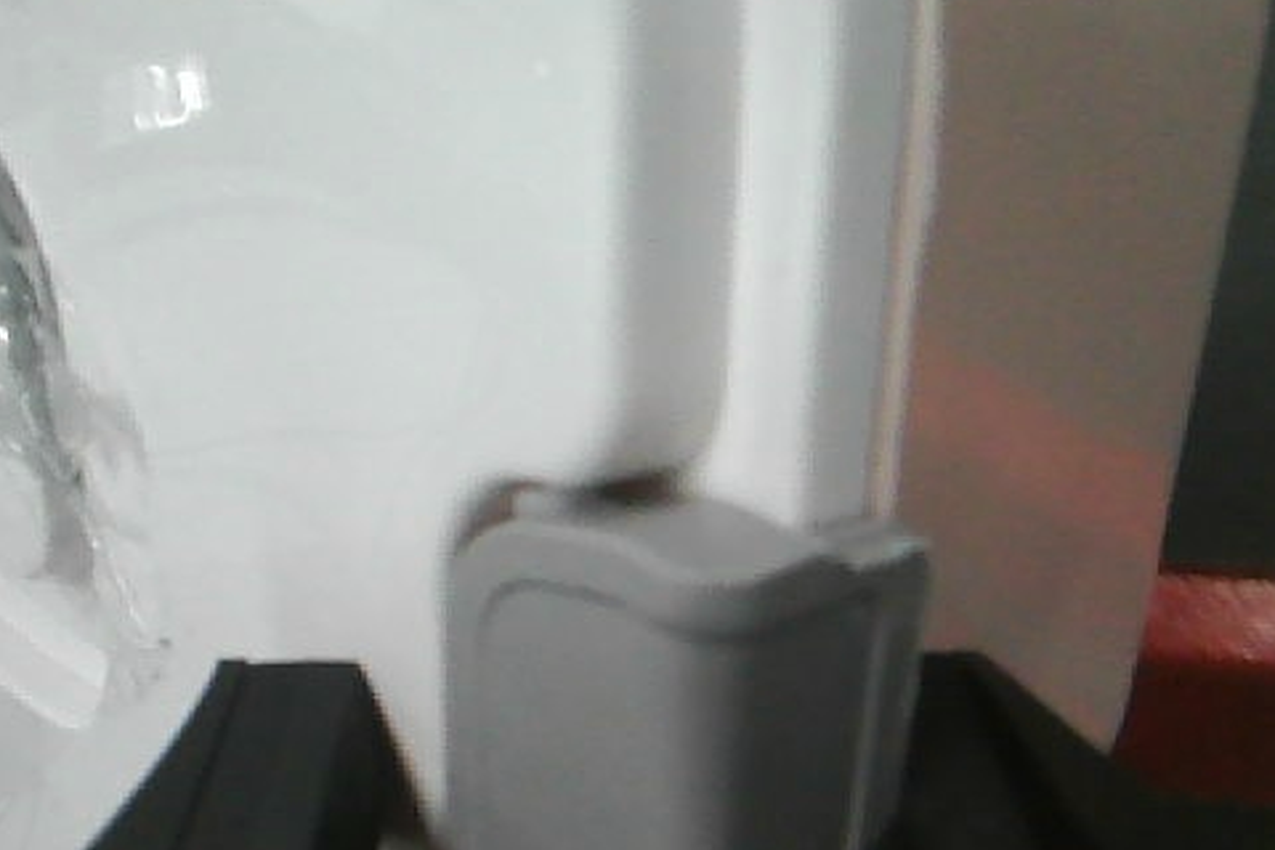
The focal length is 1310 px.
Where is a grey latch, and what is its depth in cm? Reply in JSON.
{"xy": [665, 832], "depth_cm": 8.2}
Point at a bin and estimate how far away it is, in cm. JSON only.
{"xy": [322, 142], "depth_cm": 9.4}
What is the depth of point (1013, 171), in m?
0.09
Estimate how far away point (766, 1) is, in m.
0.08
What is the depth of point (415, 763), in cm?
10.4
